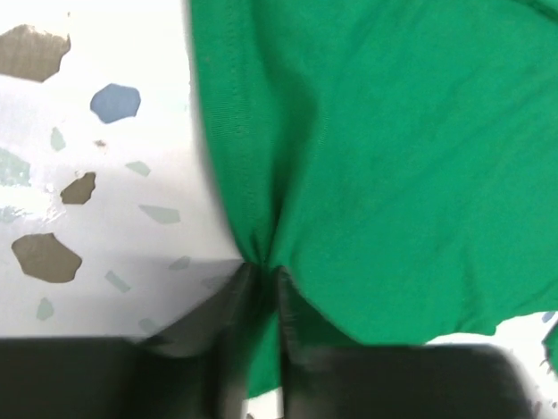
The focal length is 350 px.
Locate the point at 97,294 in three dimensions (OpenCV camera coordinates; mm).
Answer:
(-67, 31, 127)

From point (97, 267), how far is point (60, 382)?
105 millimetres

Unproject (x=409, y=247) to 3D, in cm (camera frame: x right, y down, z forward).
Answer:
(7.1, 2.1, 18.7)

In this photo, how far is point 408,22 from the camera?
153mm

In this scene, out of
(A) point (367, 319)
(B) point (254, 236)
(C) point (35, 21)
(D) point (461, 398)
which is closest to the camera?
(D) point (461, 398)

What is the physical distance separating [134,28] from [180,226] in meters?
0.07

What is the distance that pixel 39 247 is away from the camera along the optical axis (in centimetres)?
11.6

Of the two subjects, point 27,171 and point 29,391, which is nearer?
point 29,391

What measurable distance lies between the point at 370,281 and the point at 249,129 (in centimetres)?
10.3

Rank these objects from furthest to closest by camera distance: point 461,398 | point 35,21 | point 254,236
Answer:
point 254,236, point 35,21, point 461,398

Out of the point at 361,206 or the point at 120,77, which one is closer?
the point at 120,77

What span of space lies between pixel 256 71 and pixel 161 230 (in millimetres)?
70

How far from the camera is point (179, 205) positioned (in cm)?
13.2

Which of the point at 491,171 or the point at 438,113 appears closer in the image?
the point at 438,113

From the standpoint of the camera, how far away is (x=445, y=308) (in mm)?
211

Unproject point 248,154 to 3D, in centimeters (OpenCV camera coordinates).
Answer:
(-1.2, -2.2, 13.6)

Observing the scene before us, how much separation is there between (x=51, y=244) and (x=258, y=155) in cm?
7.9

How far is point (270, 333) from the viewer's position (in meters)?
0.16

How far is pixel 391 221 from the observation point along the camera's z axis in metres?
0.18

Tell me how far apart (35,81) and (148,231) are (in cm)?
5.8

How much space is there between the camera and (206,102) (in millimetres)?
126

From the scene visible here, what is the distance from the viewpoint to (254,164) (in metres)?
0.14

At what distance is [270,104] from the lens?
0.448ft
